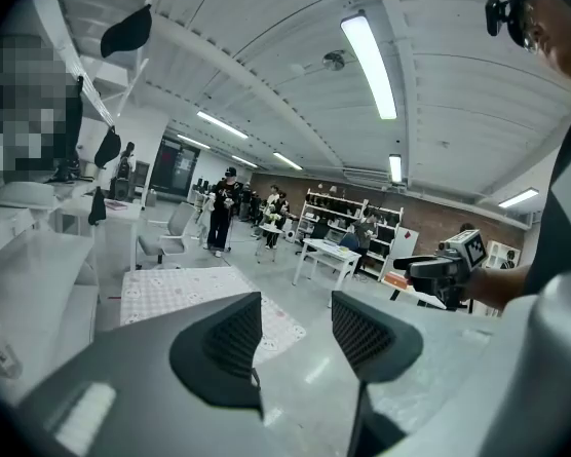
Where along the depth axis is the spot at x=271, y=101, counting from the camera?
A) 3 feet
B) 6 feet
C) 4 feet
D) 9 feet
B)
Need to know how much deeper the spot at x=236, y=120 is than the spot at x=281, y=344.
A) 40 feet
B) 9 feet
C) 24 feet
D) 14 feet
B)
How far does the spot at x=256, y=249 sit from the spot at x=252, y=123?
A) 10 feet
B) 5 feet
A)
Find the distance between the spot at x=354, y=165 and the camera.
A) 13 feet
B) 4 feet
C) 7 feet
A)
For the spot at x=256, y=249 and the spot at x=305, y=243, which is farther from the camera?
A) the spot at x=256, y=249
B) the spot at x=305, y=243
A)
